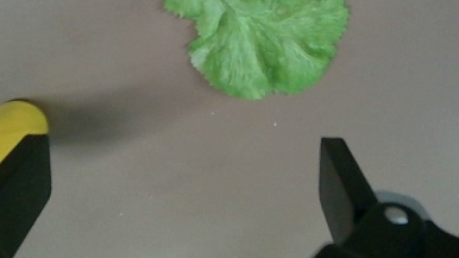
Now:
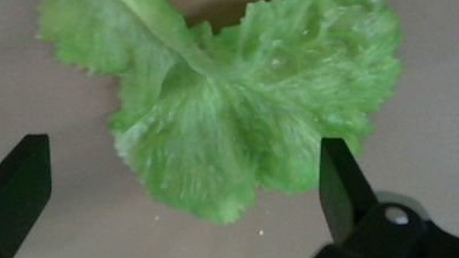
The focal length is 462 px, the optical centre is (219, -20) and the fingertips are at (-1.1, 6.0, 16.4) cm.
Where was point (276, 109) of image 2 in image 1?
[280, 37]
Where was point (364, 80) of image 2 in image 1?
[328, 19]
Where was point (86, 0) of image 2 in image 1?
out of view
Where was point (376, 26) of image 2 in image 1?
out of view
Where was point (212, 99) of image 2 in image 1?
[245, 30]
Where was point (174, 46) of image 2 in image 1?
out of view
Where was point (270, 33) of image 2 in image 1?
out of view
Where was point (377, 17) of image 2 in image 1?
out of view
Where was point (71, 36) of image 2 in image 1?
out of view
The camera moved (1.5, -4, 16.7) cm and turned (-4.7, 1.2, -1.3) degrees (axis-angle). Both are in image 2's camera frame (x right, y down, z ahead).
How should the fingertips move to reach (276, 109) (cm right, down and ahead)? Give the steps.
Match in image 1: (280, 37)
Lens distortion: small
With the camera's turn undone = (280, 37) rotated by (4.7, -1.2, 1.3) degrees = (269, 0)
Disparity in y = 0 - 109 = -109 px
Pixels from centre = 0 - (-20) = 20 px
Depth = (focal length · move down - pixels from centre · move ahead) / disparity = (462 · (-4) - 20 · 16.7) / (-109) = (-1848 - 334) / (-109) = -2182 / (-109) = 20.0 cm
Right of the camera = (x - centre x) · depth / focal length = (276 - 219) · 20.0 / 462 = 2.5 cm
Down from the camera = (y - centre y) · depth / focal length = (109 - (-20)) · 20.0 / 462 = 5.6 cm
From the fingertips = (right, down, depth) - fingertips = (2.5, 5.6, 20.0) - (-1.1, 6.0, 16.4) = (3.6, -0.4, 3.6) cm
Between the fingers? no
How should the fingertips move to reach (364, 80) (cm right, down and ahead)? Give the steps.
Match in image 1: (328, 19)
Lens distortion: small
With the camera's turn undone = (328, 19) rotated by (4.7, -1.2, 1.3) degrees = (317, -17)
Disparity in y = -17 - 80 = -97 px
Pixels from centre = -17 - (-20) = 3 px
Depth = (focal length · move down - pixels from centre · move ahead) / disparity = (462 · (-4) - 3 · 16.7) / (-97) = (-1848 - 50.1) / (-97) = -1898.1 / (-97) = 19.6 cm
Right of the camera = (x - centre x) · depth / focal length = (364 - 219) · 19.6 / 462 = 6.2 cm
Down from the camera = (y - centre y) · depth / focal length = (80 - (-20)) · 19.6 / 462 = 4.2 cm
From the fingertips = (right, down, depth) - fingertips = (6.2, 4.2, 19.6) - (-1.1, 6.0, 16.4) = (7.3, -1.8, 3.2) cm
Between the fingers? no
